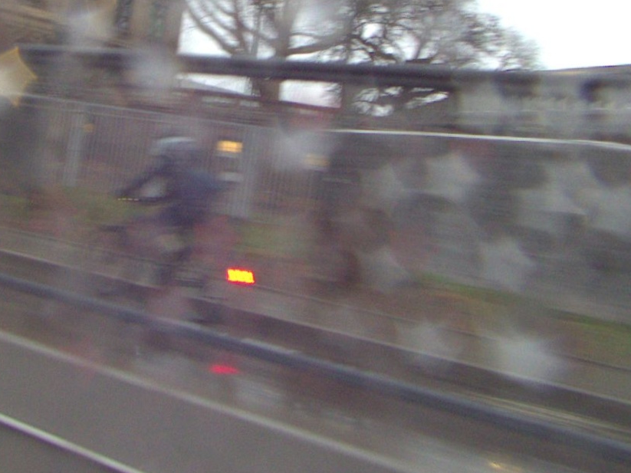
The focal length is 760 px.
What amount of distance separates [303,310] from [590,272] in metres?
3.77

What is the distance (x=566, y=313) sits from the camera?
10.0m

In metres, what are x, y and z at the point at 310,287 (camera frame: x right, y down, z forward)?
(-0.09, 0.63, 10.04)

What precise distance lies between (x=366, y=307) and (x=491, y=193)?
2795 mm

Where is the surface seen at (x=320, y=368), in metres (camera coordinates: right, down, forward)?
(0.03, 1.60, 9.79)

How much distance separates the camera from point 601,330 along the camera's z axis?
9.58 metres

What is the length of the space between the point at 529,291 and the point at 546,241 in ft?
2.17

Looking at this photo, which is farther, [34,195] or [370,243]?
[34,195]

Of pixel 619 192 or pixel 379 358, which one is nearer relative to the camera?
pixel 379 358

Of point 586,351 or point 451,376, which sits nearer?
point 451,376

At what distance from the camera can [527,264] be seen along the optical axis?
1057 centimetres

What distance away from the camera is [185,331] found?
678 cm

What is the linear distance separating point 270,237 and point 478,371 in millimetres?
7623

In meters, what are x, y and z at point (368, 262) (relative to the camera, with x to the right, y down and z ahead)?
(0.63, 0.32, 10.00)

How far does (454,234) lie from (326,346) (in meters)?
4.43

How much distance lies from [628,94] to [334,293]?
103 ft

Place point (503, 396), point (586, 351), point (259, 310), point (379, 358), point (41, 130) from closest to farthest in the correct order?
point (503, 396) < point (379, 358) < point (259, 310) < point (586, 351) < point (41, 130)

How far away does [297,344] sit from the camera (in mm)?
7655

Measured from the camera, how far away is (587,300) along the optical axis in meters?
10.1

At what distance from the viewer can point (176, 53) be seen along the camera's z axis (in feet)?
190

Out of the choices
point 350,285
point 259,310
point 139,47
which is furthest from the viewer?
point 139,47

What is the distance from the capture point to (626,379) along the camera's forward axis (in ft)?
29.7

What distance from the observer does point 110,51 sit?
5455 centimetres
